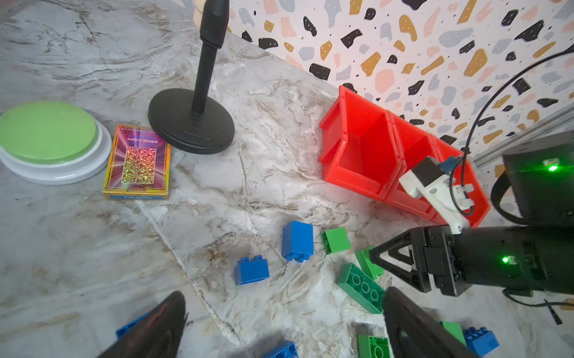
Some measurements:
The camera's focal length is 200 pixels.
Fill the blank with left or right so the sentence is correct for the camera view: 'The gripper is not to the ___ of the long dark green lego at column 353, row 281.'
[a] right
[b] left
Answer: a
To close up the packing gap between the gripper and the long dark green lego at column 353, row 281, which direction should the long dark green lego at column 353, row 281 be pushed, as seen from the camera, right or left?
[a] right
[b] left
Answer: b
